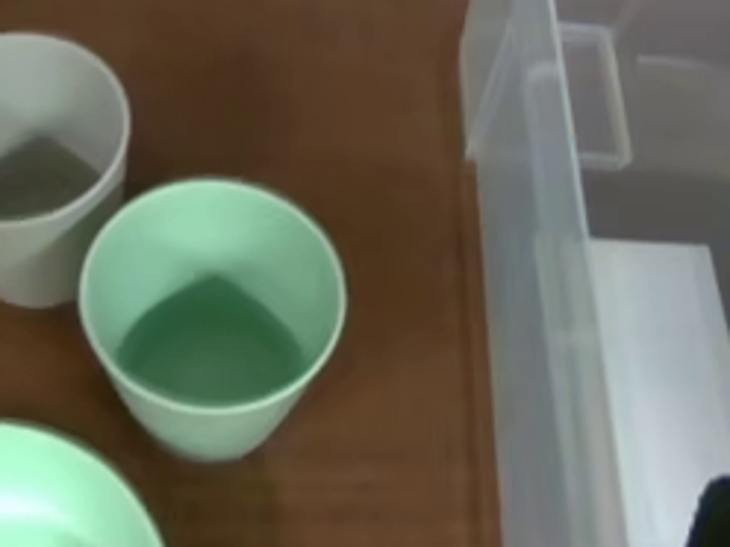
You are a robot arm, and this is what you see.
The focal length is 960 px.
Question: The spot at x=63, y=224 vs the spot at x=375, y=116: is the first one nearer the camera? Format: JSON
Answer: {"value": true}

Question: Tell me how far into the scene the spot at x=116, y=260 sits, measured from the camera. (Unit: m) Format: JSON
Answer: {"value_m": 0.30}

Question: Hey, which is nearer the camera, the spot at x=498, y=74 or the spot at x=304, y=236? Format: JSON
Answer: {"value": "spot at x=304, y=236"}

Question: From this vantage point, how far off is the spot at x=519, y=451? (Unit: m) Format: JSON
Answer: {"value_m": 0.31}

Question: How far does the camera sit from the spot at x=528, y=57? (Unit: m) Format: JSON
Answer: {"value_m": 0.28}

